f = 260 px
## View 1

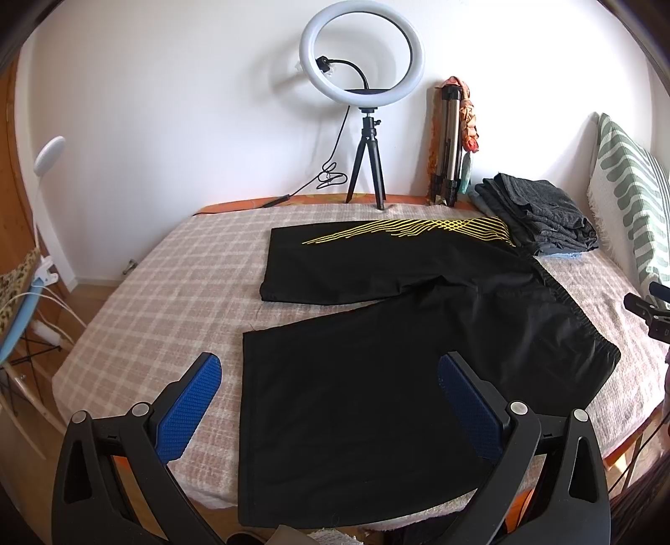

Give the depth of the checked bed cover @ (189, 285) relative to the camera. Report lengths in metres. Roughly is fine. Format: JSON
{"result_m": 0.36}
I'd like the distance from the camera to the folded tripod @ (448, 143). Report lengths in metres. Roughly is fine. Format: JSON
{"result_m": 0.48}
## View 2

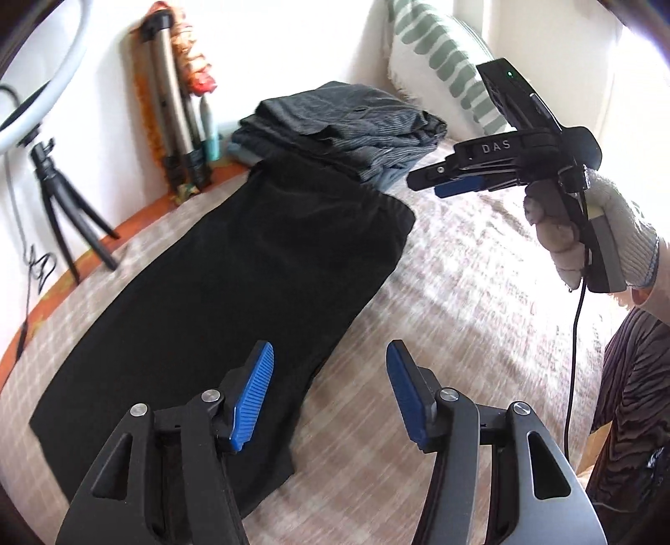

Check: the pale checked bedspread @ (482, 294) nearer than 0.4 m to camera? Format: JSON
{"result": true}
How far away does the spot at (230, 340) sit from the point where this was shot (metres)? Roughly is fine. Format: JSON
{"result_m": 0.18}
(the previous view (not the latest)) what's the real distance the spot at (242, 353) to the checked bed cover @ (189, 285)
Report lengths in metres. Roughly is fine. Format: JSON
{"result_m": 0.18}
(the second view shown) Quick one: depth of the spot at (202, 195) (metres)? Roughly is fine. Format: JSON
{"result_m": 0.32}
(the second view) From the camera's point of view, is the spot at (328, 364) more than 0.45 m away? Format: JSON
{"result": false}
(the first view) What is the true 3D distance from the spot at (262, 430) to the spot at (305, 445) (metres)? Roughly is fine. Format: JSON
{"result_m": 0.04}
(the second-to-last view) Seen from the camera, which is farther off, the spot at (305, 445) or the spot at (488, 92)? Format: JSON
{"result": "spot at (488, 92)"}
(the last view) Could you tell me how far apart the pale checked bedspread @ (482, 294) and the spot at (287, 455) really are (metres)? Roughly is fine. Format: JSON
{"result_m": 0.22}
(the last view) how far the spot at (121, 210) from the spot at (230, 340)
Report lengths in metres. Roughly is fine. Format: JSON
{"result_m": 0.33}
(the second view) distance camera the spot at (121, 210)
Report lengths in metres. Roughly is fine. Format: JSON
{"result_m": 0.30}
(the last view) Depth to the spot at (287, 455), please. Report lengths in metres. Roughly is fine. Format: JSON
{"result_m": 0.13}
